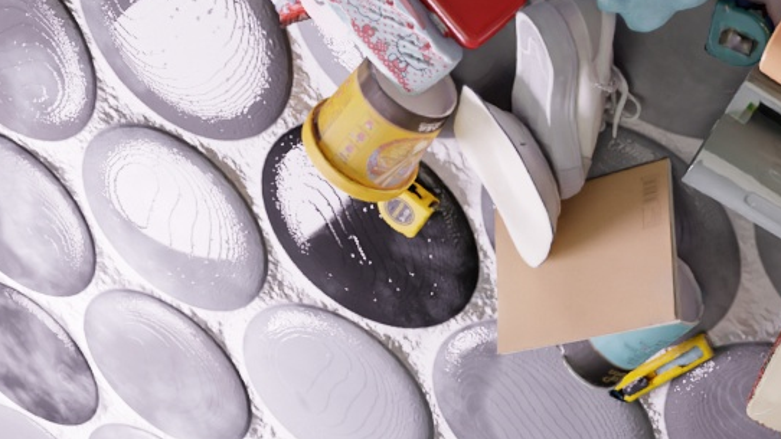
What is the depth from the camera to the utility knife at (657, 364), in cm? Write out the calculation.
Edge pixels: (611, 395), (709, 341)
Real size across the line of sight ≈ 11.3 cm
Size in pixels = √((709 − 611)² + (395 − 341)²) = 112 px
Focal length ≈ 1320 px
Depth = focal length × real size ÷ size in pixels = 1320 × 11.3 ÷ 112 = 133.2 cm
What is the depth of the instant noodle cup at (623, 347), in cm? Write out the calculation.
Edge pixels: (574, 376), (698, 283)
Real size across the line of sight ≈ 14.6 cm
Size in pixels = √((698 − 574)² + (376 − 283)²) = 155 px
Depth = focal length × real size ÷ size in pixels = 1320 × 14.6 ÷ 155 = 124.3 cm
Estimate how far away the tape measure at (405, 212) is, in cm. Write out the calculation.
Edge pixels: (423, 186), (390, 227)
Real size across the line of sight ≈ 5.4 cm
Size in pixels = √((423 − 390)² + (227 − 186)²) = 53 px
Depth = focal length × real size ÷ size in pixels = 1320 × 5.4 ÷ 53 = 134.5 cm
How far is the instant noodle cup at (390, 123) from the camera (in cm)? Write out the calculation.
Edge pixels: (446, 75), (373, 202)
Real size across the line of sight ≈ 13.7 cm
Size in pixels = √((446 − 373)² + (202 − 75)²) = 146 px
Depth = focal length × real size ÷ size in pixels = 1320 × 13.7 ÷ 146 = 123.9 cm
